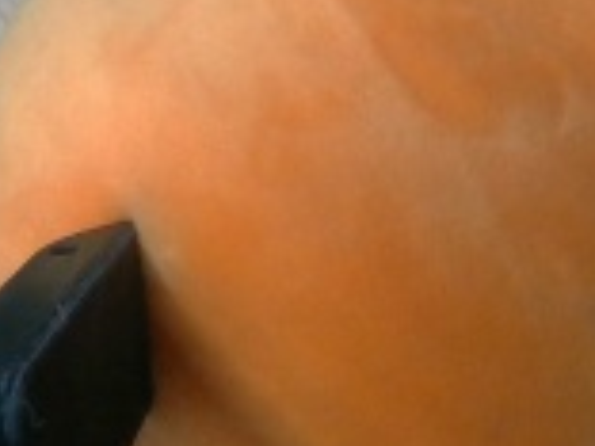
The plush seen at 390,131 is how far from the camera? 90 millimetres
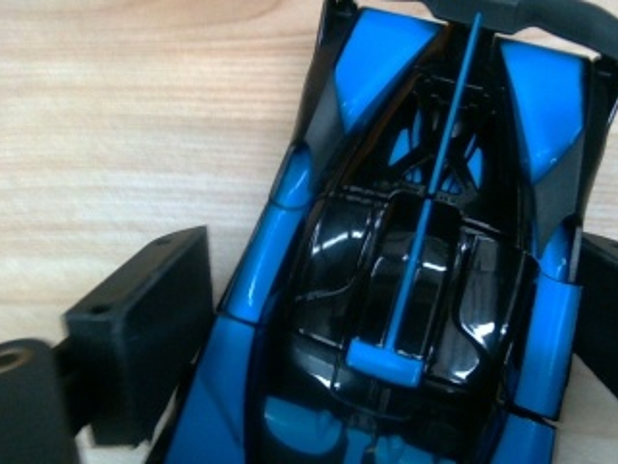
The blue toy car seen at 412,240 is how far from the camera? 73 millimetres
